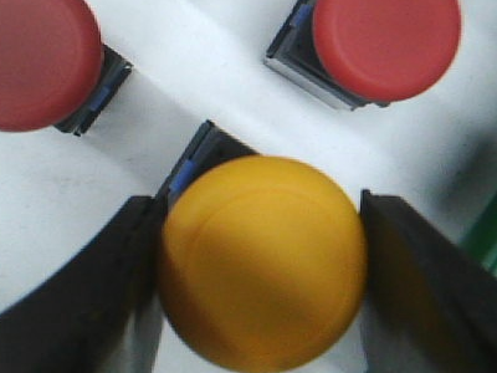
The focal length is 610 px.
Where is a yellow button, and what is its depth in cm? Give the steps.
Pixel: (260, 255)
Opposite edges: (214, 364), (297, 160)
Size in pixels = √((297 - 214)² + (364 - 160)²) = 220 px
Physical size ≈ 3.9 cm
Depth = focal length · physical size / size in pixels = 610 · 3.9 / 220 = 10.8 cm
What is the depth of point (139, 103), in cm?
21.7
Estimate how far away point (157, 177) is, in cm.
21.7
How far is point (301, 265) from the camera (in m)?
0.108
